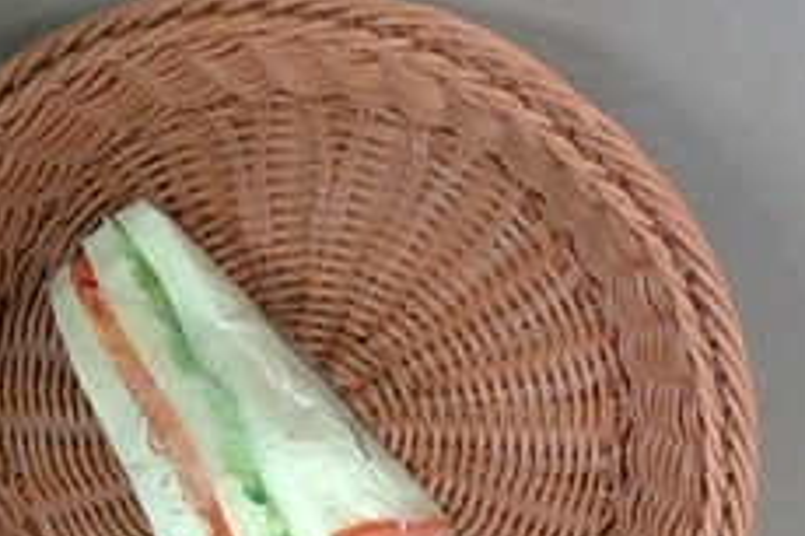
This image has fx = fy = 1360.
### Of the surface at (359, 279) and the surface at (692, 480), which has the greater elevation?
surface at (692, 480)

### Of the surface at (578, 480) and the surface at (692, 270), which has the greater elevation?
surface at (692, 270)

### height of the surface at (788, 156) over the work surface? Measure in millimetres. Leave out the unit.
0

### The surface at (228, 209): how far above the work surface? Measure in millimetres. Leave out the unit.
15

